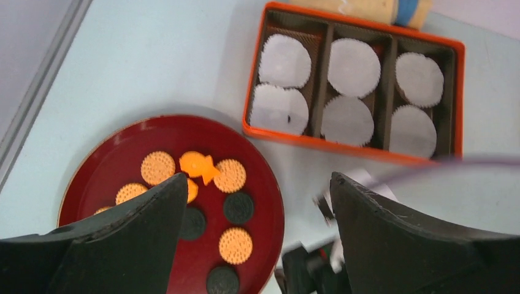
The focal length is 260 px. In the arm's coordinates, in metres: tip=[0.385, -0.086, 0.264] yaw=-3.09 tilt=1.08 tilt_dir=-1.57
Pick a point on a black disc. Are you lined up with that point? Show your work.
Black disc: at (239, 205)
Where the gripper would land if lowered vertically: (243, 191)
Error right in the image ≈ -0.006 m
Error up in the image ≈ -0.020 m
Image right, in the arm's axes = (cos(yaw), sin(yaw)) = (cos(-3.09), sin(-3.09)) = (-0.999, -0.052)
Image up, in the arm's axes = (-sin(yaw), cos(yaw)) = (0.052, -0.999)
Move = error right × image right + error up × image up = -0.006 × (-0.999, -0.052) + (-0.020) × (0.052, -0.999) = (0.005, 0.020) m
Goal = tip + move = (0.385, -0.086) + (0.005, 0.020) = (0.390, -0.066) m
Distance to move = √(0.005² + 0.020²) = 0.021 m
Lined up (within 0.02 m)? 0.021 ≥ 0.02, so no
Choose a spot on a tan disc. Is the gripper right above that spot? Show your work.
Tan disc: at (157, 165)
Where the gripper would land if lowered vertically: (243, 191)
Error right in the image ≈ -0.125 m
Error up in the image ≈ 0.038 m
Image right, in the arm's axes = (cos(yaw), sin(yaw)) = (cos(-3.09), sin(-3.09)) = (-0.999, -0.052)
Image up, in the arm's axes = (-sin(yaw), cos(yaw)) = (0.052, -0.999)
Move = error right × image right + error up × image up = -0.125 × (-0.999, -0.052) + 0.038 × (0.052, -0.999) = (0.127, -0.031) m
Goal = tip + move = (0.385, -0.086) + (0.127, -0.031) = (0.512, -0.117) m
Distance to move = √(0.127² + (-0.031)²) = 0.131 m
Lined up (within 0.02 m)? 0.131 ≥ 0.02, so no
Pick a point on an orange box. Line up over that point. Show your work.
Orange box: at (314, 27)
Where the gripper would land if lowered vertically: (243, 191)
Error right in the image ≈ 0.109 m
Error up in the image ≈ 0.258 m
Image right, in the arm's axes = (cos(yaw), sin(yaw)) = (cos(-3.09), sin(-3.09)) = (-0.999, -0.052)
Image up, in the arm's axes = (-sin(yaw), cos(yaw)) = (0.052, -0.999)
Move = error right × image right + error up × image up = 0.109 × (-0.999, -0.052) + 0.258 × (0.052, -0.999) = (-0.095, -0.263) m
Goal = tip + move = (0.385, -0.086) + (-0.095, -0.263) = (0.290, -0.349) m
Distance to move = √((-0.095)² + (-0.263)²) = 0.280 m
Lined up already (within 0.02 m)? 0.280 ≥ 0.02, so no
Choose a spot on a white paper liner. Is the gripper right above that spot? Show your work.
White paper liner: at (354, 65)
Where the gripper would land if lowered vertically: (243, 191)
Error right in the image ≈ 0.182 m
Error up in the image ≈ 0.207 m
Image right, in the arm's axes = (cos(yaw), sin(yaw)) = (cos(-3.09), sin(-3.09)) = (-0.999, -0.052)
Image up, in the arm's axes = (-sin(yaw), cos(yaw)) = (0.052, -0.999)
Move = error right × image right + error up × image up = 0.182 × (-0.999, -0.052) + 0.207 × (0.052, -0.999) = (-0.171, -0.216) m
Goal = tip + move = (0.385, -0.086) + (-0.171, -0.216) = (0.214, -0.302) m
Distance to move = √((-0.171)² + (-0.216)²) = 0.275 m
Lined up (within 0.02 m)? 0.275 ≥ 0.02, so no
